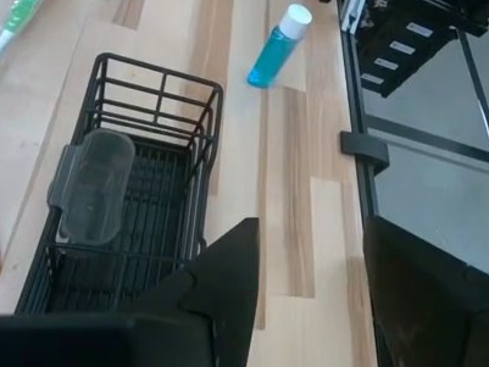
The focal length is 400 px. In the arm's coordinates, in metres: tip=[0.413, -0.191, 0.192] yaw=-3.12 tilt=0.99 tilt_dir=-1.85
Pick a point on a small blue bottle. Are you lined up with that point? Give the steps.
Small blue bottle: at (278, 44)
Going straight down, the gripper lands at: (174, 340)
Offset right in the picture ≈ 0.044 m
Offset up in the picture ≈ 0.235 m
Picture right, in the arm's axes = (cos(yaw), sin(yaw)) = (cos(-3.12), sin(-3.12)) = (-1.000, -0.022)
Picture up, in the arm's axes = (-sin(yaw), cos(yaw)) = (0.022, -1.000)
Move = offset right × picture right + offset up × picture up = 0.044 × (-1.000, -0.022) + 0.235 × (0.022, -1.000) = (-0.039, -0.236) m
New position = tip + move = (0.413, -0.191) + (-0.039, -0.236) = (0.374, -0.427) m
Distance to move = √((-0.039)² + (-0.236)²) = 0.239 m
Lined up (within 0.02 m)? 0.239 ≥ 0.02, so no
